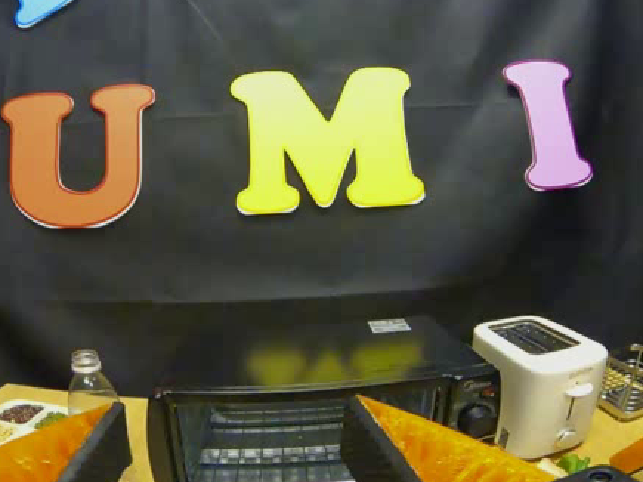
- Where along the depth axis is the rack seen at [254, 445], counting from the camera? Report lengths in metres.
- Roughly 0.493 m from the viewpoint.
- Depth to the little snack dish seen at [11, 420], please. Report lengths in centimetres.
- Somewhere near 50.8 cm.
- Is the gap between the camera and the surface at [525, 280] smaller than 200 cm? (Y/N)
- Y
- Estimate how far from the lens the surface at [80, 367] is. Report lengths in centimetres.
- Maybe 38.8 cm.
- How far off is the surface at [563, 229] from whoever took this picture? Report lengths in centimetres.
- That's 83.9 cm.
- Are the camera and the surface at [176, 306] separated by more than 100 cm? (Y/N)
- N
